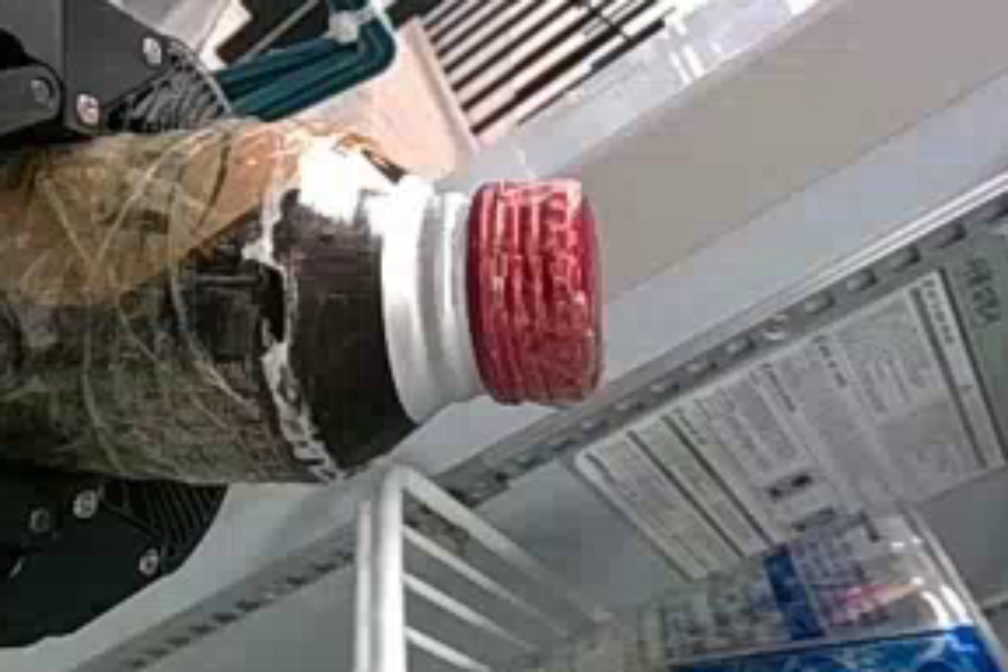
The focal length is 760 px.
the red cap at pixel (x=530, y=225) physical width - 2.0 cm
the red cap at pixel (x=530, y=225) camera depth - 11.9 cm
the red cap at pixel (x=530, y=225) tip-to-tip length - 3.5 cm
